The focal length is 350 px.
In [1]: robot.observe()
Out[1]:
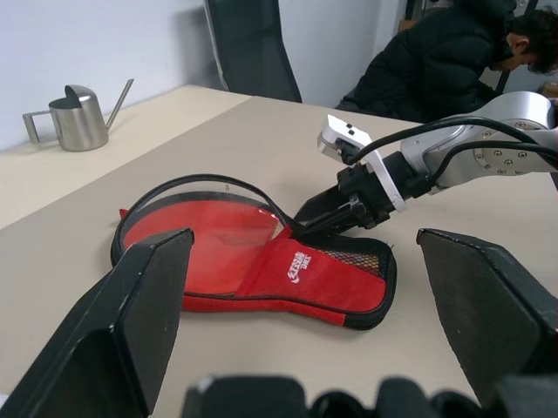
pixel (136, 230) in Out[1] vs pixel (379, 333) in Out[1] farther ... Pixel (136, 230) in Out[1]
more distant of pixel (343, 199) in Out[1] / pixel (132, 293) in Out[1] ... Pixel (343, 199) in Out[1]
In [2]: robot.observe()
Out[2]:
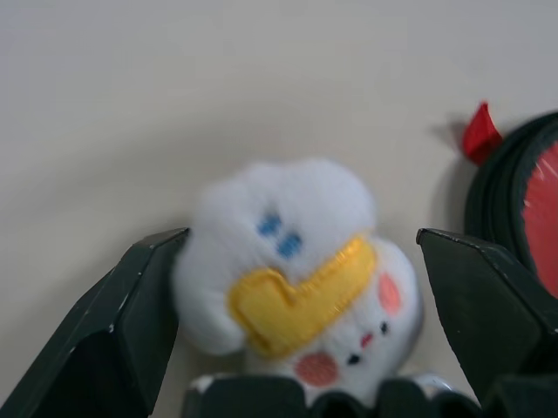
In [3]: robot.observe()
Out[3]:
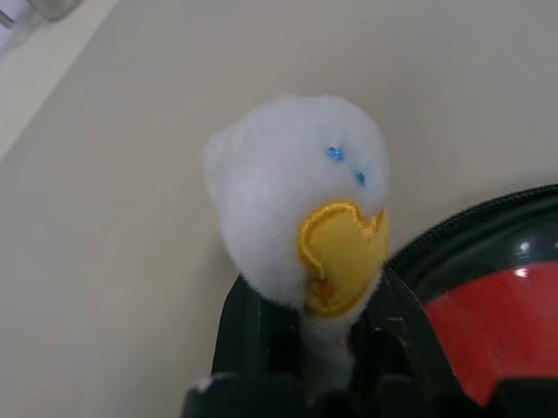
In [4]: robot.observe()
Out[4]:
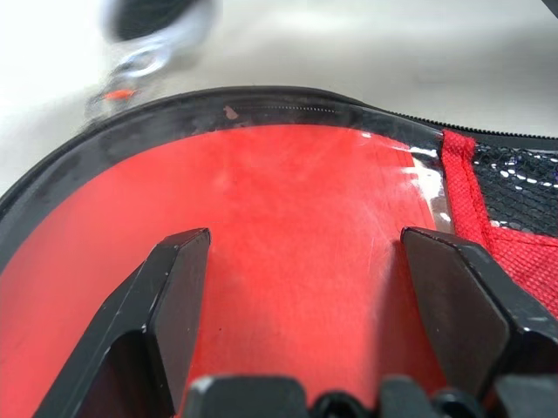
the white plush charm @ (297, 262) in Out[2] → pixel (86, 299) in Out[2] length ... 0.043 metres
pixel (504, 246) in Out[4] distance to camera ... 0.103 metres
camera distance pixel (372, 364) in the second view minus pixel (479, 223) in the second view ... -0.039 metres
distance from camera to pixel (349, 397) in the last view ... 0.059 metres
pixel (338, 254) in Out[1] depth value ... 0.348 metres
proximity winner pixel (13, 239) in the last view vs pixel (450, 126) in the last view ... Pixel (13, 239) in the last view
